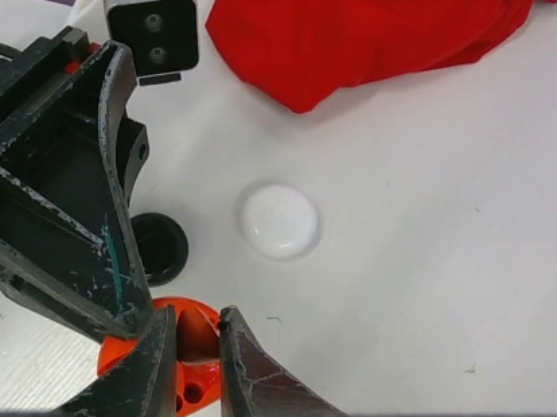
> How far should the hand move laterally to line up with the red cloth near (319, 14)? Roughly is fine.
right 0.08 m
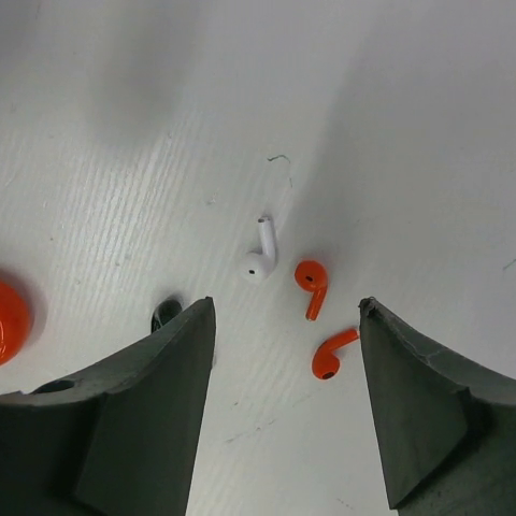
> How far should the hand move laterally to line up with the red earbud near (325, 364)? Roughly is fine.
right 0.02 m
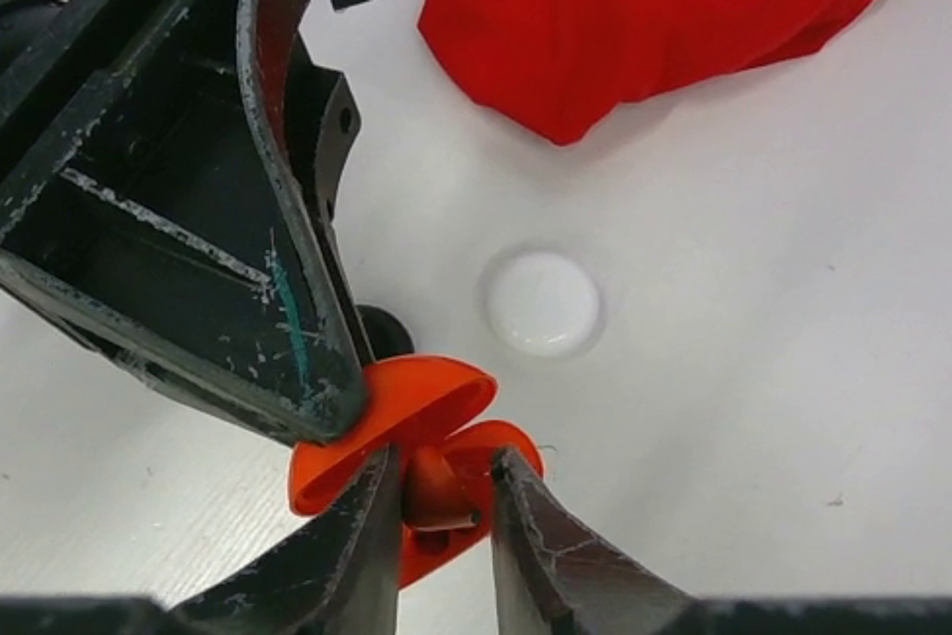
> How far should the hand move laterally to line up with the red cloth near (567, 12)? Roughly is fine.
right 0.05 m
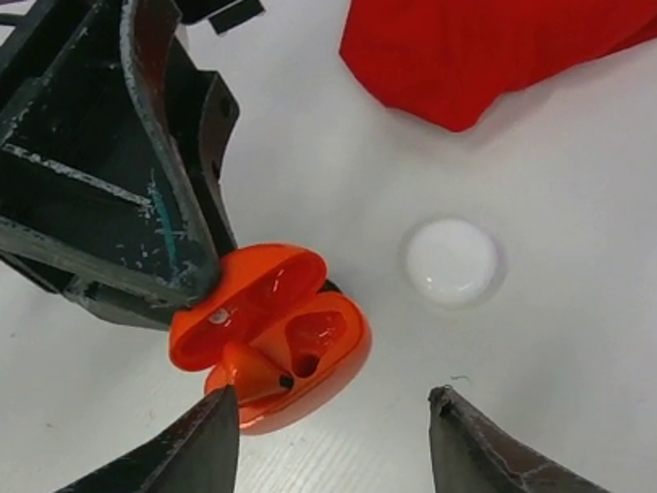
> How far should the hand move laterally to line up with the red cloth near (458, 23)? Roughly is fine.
right 0.07 m
